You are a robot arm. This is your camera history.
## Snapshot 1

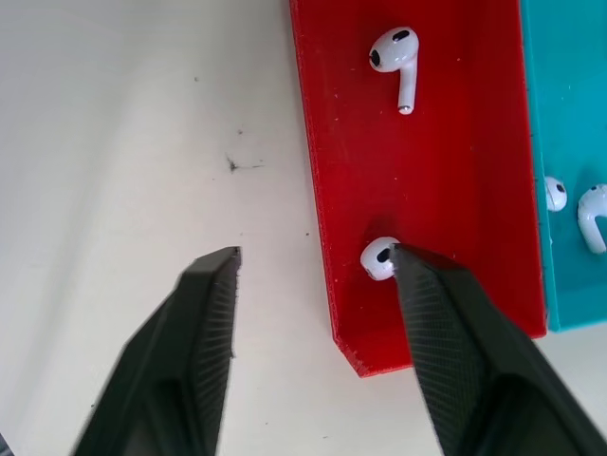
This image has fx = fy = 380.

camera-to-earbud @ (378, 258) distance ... 0.15 m.
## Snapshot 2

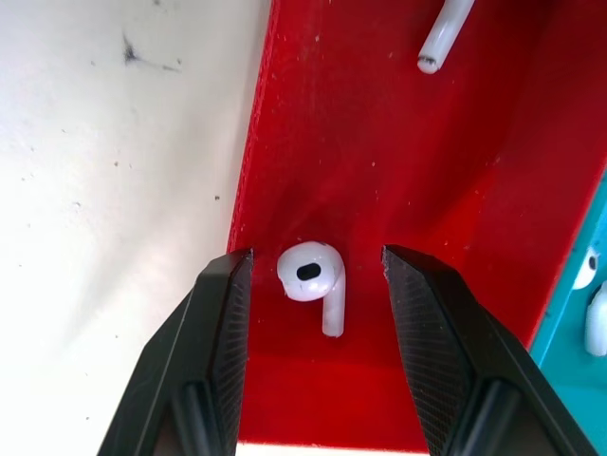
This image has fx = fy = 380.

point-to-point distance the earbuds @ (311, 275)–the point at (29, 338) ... 0.09 m.
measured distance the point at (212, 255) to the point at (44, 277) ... 0.05 m.
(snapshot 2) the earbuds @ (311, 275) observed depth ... 0.10 m.
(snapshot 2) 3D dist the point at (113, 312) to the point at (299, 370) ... 0.06 m.
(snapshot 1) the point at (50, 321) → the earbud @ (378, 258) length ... 0.14 m.
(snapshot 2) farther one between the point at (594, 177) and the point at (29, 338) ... The point at (29, 338).
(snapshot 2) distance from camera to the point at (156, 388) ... 0.06 m.
